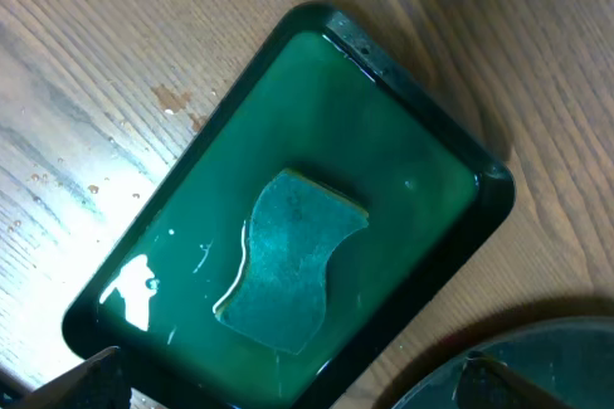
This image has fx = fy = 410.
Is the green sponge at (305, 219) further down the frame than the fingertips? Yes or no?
no
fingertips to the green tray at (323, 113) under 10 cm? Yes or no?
no
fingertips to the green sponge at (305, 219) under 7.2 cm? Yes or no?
no
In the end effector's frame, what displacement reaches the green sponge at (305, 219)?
right: 0.7 cm, down: 4.1 cm and forward: 17.1 cm
